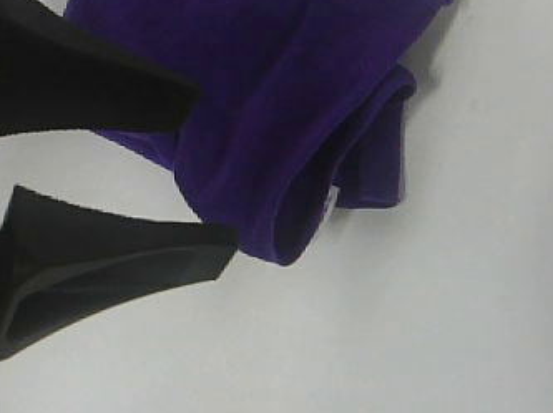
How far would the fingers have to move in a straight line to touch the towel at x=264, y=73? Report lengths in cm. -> 27.7 cm
